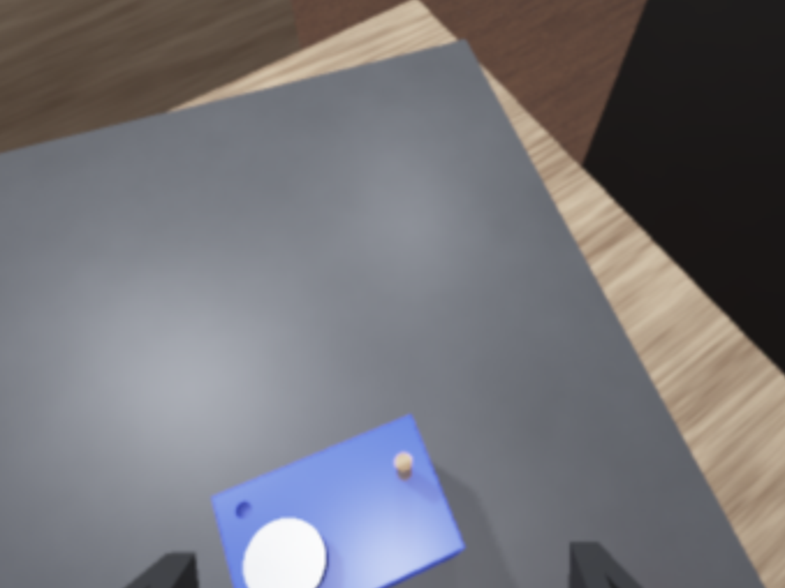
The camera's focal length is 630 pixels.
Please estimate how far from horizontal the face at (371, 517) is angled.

0°

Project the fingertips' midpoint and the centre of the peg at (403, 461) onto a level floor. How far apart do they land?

3.6 centimetres

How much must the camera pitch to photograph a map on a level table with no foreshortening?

25°

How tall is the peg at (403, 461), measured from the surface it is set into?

2.2 centimetres

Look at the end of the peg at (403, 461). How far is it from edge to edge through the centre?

0.6 centimetres

